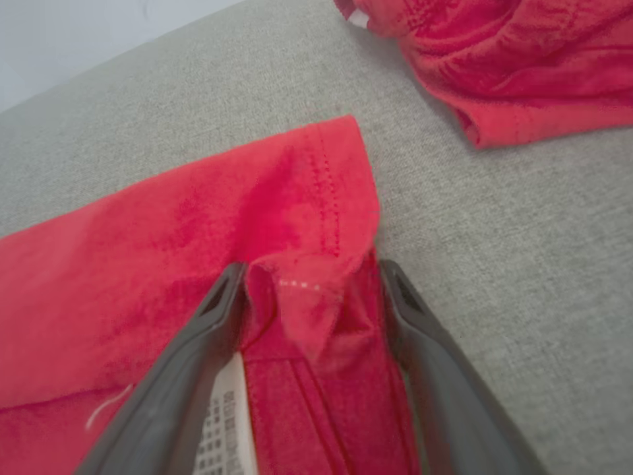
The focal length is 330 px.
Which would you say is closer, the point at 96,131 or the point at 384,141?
the point at 384,141

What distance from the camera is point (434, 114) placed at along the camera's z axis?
0.119 metres

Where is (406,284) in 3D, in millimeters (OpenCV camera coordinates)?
(24, 12, 86)

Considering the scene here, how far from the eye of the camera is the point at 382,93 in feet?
0.435

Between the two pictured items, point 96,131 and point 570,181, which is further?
point 96,131

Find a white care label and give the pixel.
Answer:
(223,423)

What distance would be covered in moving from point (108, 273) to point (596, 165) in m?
0.160

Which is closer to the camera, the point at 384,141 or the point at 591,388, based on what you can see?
the point at 591,388

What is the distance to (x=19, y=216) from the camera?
15.7 centimetres

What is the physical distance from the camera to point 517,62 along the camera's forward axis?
0.095 meters

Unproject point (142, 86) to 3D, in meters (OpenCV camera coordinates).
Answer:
(-0.099, -0.086, 0.193)

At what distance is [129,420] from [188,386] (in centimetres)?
1.2

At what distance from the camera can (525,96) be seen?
0.102 metres

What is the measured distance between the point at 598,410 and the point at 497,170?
6.8 centimetres

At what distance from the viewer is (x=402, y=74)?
136 mm

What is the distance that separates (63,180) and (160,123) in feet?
0.183

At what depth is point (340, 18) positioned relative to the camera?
0.179m

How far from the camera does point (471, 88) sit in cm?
10.5
